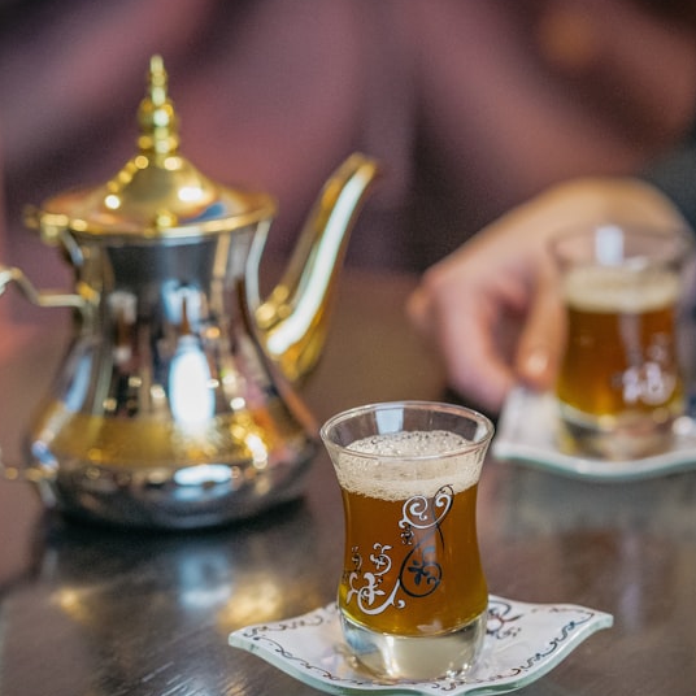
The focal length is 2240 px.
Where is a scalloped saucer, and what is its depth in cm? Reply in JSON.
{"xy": [490, 674], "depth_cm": 72.6}
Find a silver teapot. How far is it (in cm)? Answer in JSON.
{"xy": [169, 340], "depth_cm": 85.6}
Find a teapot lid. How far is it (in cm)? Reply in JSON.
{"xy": [152, 187], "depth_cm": 85.5}
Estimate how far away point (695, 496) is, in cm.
90.5
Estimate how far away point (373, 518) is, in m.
0.750
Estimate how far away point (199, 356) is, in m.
0.858
